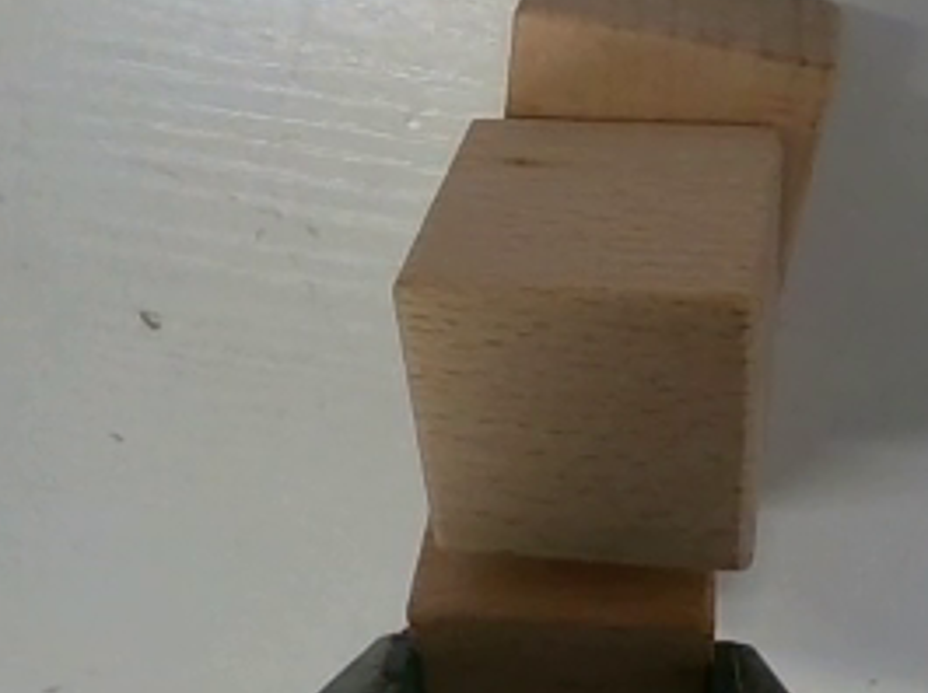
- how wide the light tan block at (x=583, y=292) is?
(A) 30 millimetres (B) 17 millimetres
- (A)
